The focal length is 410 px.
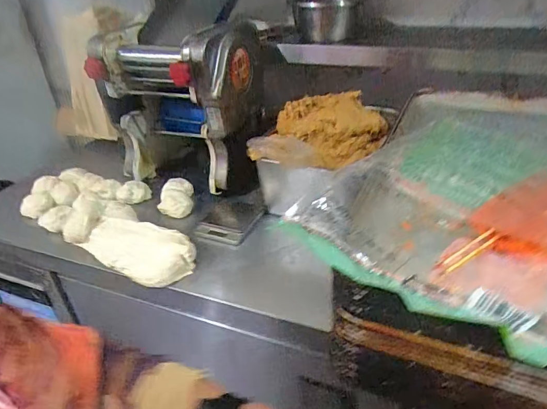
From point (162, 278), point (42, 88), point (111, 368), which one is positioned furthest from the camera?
point (42, 88)

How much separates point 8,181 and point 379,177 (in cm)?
155.0

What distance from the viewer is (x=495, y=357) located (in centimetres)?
40.4

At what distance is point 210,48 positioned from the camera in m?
0.861

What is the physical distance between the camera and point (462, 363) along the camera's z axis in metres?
0.427

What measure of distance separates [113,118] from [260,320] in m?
0.587

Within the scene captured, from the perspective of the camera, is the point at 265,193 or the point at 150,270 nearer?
the point at 150,270

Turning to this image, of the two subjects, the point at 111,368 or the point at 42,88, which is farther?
the point at 42,88

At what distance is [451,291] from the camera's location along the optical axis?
1.241 ft

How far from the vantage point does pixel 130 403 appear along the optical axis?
12.03 inches

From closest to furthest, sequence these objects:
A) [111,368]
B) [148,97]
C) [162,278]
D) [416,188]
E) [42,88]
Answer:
[111,368] → [416,188] → [162,278] → [148,97] → [42,88]

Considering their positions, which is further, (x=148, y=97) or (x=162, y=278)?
(x=148, y=97)

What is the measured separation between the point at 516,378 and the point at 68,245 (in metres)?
0.799

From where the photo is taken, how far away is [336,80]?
3.450 feet

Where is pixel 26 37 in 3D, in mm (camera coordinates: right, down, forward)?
(-869, -589, 1466)

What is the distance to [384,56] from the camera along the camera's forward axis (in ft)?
3.379

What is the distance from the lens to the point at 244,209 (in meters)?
0.977

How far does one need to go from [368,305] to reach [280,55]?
75.4 centimetres

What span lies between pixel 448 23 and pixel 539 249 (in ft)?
2.740

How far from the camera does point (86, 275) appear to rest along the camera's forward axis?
0.830 meters

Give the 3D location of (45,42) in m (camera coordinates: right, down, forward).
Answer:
(-0.789, -0.562, 1.442)

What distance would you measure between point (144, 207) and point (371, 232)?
0.638 meters

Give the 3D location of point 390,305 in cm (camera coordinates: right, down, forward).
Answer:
(12.1, 10.4, 42.3)
